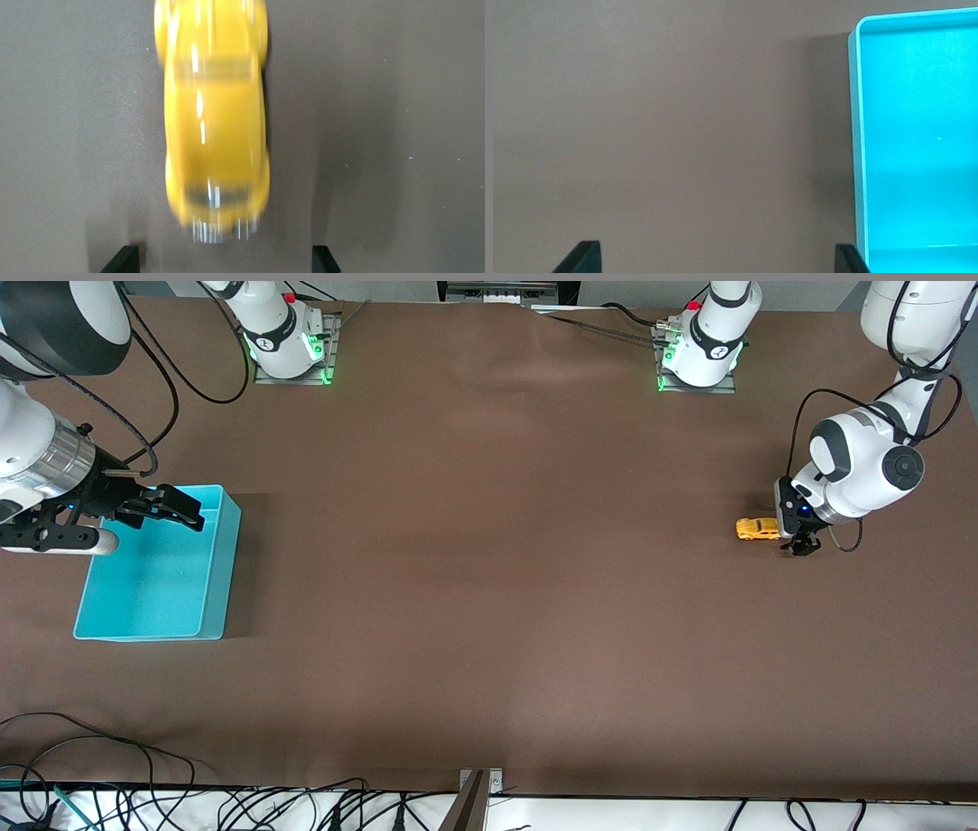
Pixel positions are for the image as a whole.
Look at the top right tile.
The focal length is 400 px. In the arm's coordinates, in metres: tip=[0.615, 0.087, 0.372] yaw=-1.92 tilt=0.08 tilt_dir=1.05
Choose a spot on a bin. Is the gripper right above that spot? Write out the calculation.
Bin: pixel (860, 146)
Spot straight below the gripper: (760, 123)
Gap right in the image ≈ 0.117 m
Gap up in the image ≈ -0.016 m
Image right, in the arm's axes = (cos(yaw), sin(yaw)) = (cos(-1.92), sin(-1.92)) = (-0.342, -0.940)
Image up, in the arm's axes = (-sin(yaw), cos(yaw)) = (0.940, -0.342)
Move = gap right · image right + gap up · image up = 0.117 · (-0.342, -0.940) + (-0.016) · (0.940, -0.342) = (-0.055, -0.105) m
Goal = tip + move = (0.615, 0.087) + (-0.055, -0.105) = (0.560, -0.018) m
Distance to move = √((-0.055)² + (-0.105)²) = 0.119 m
Lined up (within 0.02 m)? 0.119 ≥ 0.02, so no
